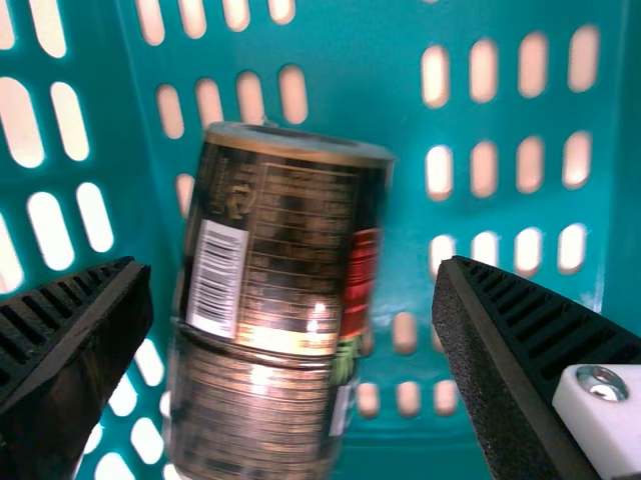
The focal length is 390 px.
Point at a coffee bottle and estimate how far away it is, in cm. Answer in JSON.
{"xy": [275, 264], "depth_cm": 10.2}
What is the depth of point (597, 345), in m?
0.077
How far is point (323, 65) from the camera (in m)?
0.153
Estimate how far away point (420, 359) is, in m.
0.185
